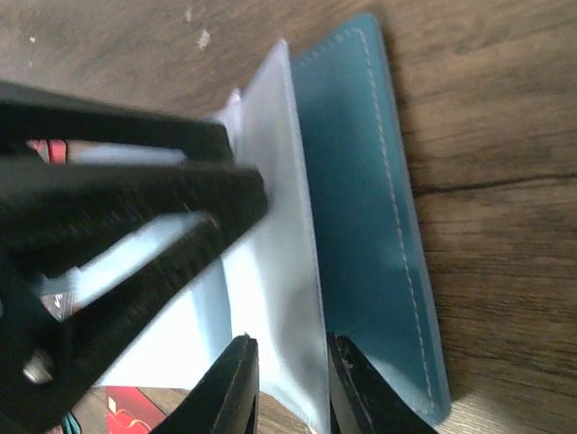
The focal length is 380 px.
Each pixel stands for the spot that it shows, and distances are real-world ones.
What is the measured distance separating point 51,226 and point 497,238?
0.091 meters

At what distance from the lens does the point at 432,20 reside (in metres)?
0.092

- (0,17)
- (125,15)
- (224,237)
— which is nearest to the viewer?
(224,237)

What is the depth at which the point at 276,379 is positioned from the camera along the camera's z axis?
0.121 meters

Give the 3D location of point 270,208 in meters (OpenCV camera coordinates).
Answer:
(-0.005, -0.002, 0.112)

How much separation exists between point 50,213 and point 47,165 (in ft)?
0.033

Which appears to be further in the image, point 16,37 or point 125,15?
point 16,37

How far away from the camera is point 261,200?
0.323 ft

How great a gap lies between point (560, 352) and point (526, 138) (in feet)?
0.147

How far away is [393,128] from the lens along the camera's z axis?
3.73 inches

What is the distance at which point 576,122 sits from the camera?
2.91 inches

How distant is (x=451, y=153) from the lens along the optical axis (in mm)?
90

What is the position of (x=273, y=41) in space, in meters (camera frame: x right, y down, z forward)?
(-0.005, -0.059, 0.128)

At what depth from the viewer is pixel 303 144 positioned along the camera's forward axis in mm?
115

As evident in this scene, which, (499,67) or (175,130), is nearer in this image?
(499,67)

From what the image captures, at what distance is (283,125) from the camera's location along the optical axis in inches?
4.04

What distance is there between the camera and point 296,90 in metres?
0.115

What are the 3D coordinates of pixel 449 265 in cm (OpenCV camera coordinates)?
(3.9, 1.2, 9.2)

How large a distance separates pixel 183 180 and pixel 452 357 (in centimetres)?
7.7

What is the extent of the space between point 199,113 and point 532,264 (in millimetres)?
131

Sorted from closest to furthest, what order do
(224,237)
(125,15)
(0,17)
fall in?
(224,237), (125,15), (0,17)

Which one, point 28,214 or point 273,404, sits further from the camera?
point 273,404
